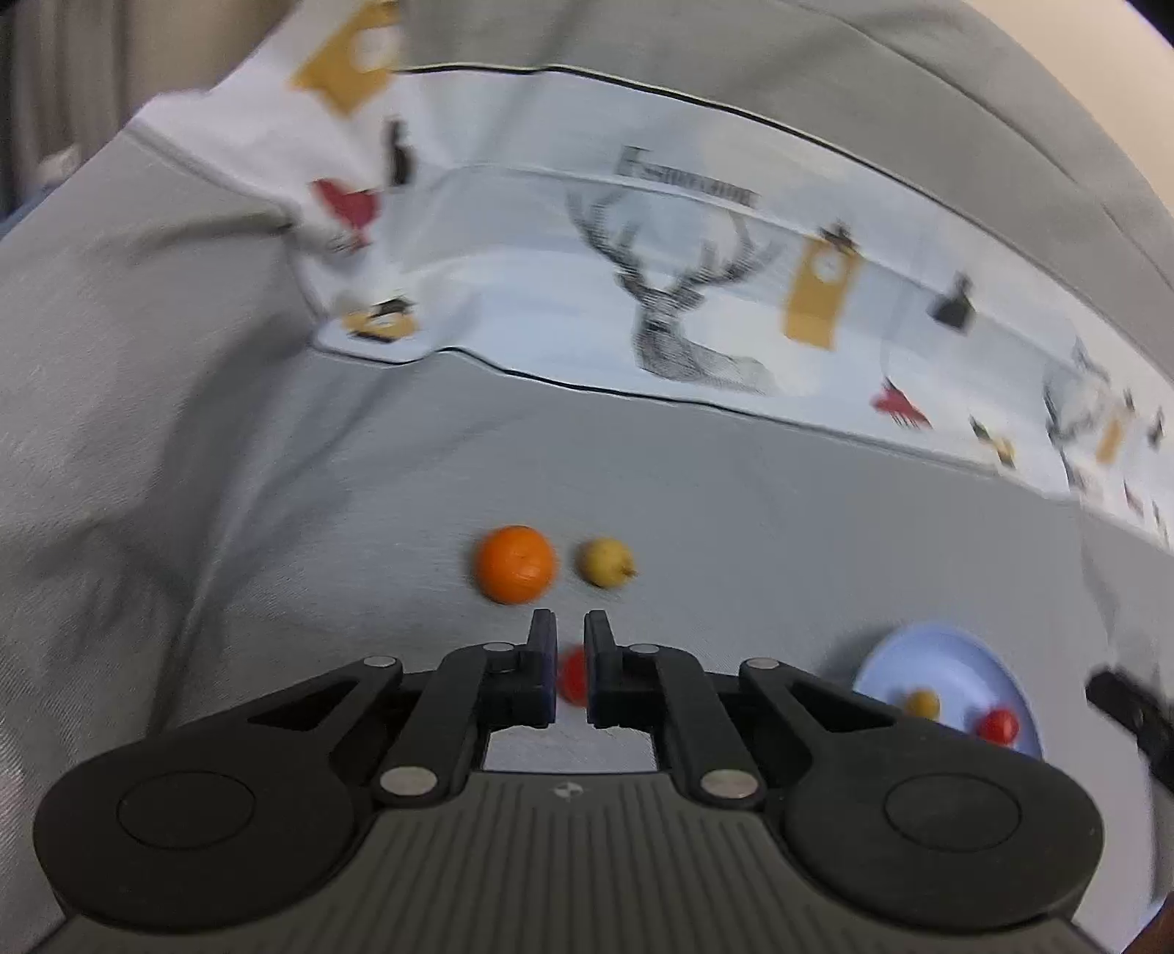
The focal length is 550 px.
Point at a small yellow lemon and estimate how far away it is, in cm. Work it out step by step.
Pixel: (605, 561)
Opposite edges: (578, 568), (633, 557)
Size in pixels = √((633 − 578)² + (568 − 557)²) = 56 px
Physical size ≈ 2.9 cm
Depth = focal length × physical size / size in pixels = 550 × 2.9 / 56 = 28.5 cm
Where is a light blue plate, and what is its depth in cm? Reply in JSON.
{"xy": [939, 657], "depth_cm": 29.2}
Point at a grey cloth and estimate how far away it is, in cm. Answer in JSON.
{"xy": [230, 511], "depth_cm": 26.6}
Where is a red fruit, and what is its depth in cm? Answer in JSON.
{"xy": [1000, 726], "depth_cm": 25.3}
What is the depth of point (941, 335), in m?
0.484
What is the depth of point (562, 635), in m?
0.270
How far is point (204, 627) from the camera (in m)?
0.223
